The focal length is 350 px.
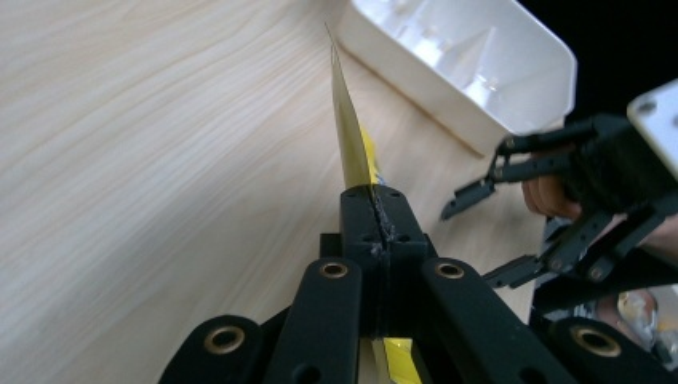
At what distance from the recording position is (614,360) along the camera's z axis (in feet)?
0.170

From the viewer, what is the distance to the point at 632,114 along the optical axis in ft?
0.590

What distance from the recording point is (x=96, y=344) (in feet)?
0.585

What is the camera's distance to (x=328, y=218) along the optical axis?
26.9cm

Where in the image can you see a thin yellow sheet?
[347,136]

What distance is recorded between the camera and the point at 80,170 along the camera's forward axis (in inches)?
8.24

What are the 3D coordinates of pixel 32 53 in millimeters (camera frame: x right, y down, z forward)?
(-201, -91, 227)

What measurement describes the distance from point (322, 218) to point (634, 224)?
20.0cm

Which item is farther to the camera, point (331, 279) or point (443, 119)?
point (443, 119)

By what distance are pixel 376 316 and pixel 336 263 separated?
20 millimetres

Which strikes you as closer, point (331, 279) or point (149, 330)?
point (331, 279)

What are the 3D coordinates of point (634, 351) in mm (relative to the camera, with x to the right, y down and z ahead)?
(46, 25, 54)

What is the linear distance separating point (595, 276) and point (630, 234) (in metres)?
0.032

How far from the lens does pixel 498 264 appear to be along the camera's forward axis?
32.5cm

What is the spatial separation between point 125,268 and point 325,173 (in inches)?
6.02

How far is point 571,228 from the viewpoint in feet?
0.719

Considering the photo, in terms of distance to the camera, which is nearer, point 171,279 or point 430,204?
point 171,279

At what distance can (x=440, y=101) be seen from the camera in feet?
1.140
